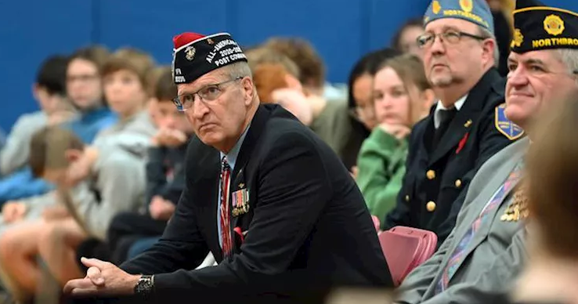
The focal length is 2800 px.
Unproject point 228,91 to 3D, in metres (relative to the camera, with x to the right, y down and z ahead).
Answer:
(-0.18, -0.18, 8.10)

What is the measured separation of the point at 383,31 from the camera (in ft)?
64.7

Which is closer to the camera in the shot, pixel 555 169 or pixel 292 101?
pixel 555 169

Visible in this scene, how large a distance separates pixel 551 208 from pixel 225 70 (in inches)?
163

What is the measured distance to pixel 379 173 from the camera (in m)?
11.3

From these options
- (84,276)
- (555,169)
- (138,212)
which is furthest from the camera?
(138,212)

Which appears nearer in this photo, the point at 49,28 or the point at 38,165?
the point at 38,165

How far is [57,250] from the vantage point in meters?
11.6

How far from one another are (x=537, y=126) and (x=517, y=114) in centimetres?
338

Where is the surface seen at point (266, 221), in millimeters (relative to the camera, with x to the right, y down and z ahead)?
(-61, 190, 7689)

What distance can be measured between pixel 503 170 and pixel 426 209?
1.72 metres

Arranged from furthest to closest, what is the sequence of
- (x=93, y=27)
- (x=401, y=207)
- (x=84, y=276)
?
(x=93, y=27)
(x=401, y=207)
(x=84, y=276)

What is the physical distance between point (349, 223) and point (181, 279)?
0.58 m

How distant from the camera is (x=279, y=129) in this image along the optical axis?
26.0 ft

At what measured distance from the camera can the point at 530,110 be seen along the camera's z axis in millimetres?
7672

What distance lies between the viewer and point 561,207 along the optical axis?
408 centimetres

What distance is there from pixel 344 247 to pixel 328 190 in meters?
0.17

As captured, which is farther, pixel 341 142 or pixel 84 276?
pixel 341 142

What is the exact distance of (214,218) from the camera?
27.1 ft

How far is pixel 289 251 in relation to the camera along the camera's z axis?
25.2 feet

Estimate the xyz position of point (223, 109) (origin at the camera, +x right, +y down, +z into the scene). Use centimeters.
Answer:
(-19, -12, 803)

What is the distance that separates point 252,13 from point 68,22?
5.07 feet

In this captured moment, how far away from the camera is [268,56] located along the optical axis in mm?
12234
